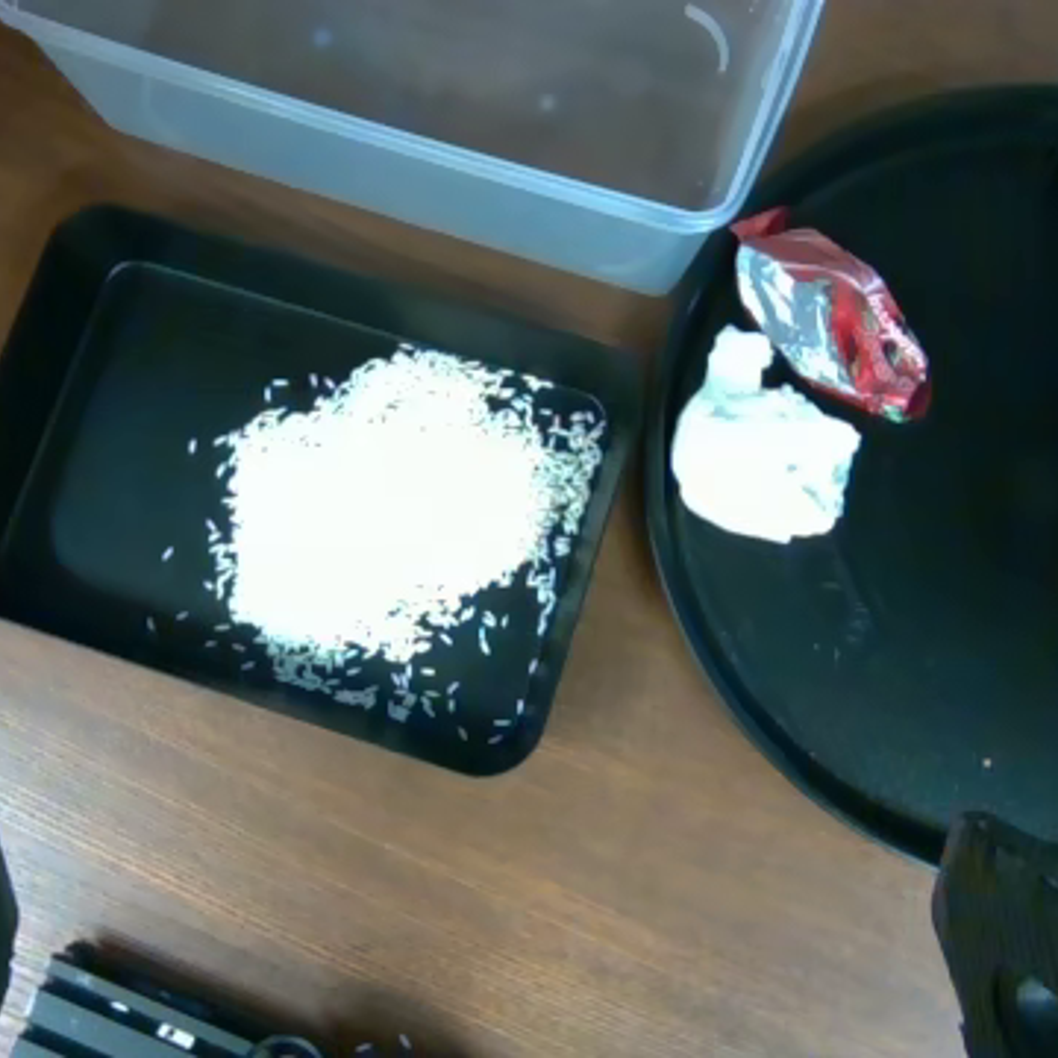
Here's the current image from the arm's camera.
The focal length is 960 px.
Suppose a life-size photo of the white napkin at [762, 454] is scaled to the real-world size of the shallow black tray at [174, 318]. Does it get enlarged?
yes
To turn away from the red wrapper, should the wrist camera pan right or left?
left
Which way should the red wrapper slide to reach the farther side edge of the photo, right or left?
left
